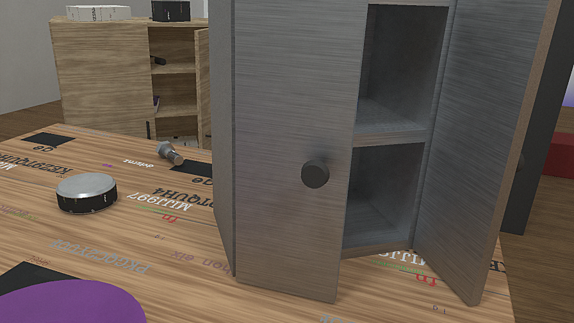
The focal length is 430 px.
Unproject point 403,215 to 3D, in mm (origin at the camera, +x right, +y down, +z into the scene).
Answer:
(161, 75, 591)

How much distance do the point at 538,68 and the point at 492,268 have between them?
0.29 meters

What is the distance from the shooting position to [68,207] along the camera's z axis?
63.1 centimetres

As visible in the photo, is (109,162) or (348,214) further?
(109,162)

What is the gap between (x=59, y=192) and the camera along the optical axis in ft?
2.07

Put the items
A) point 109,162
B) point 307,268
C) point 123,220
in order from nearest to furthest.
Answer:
point 307,268 → point 123,220 → point 109,162

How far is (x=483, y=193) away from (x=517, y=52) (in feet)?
0.48

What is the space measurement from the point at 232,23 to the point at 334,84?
0.12 metres

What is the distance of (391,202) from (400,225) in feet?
0.12

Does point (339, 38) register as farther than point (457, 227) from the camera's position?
No

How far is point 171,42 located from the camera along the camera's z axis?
1.81 metres

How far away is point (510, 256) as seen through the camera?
177.8 centimetres

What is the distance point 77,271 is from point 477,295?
471 mm

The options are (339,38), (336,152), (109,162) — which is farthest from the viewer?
(109,162)

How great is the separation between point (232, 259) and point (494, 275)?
13.11 inches

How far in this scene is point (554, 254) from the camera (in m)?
1.81

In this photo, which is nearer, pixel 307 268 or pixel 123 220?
pixel 307 268

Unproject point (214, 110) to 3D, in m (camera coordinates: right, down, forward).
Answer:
(-0.094, -0.067, 0.560)

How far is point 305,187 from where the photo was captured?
1.434ft

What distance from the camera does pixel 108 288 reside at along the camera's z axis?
1.507 ft

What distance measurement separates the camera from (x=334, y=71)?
38.7 cm

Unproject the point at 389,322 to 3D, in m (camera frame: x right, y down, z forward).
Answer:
(0.111, 0.173, 0.461)

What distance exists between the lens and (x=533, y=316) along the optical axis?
4.768ft
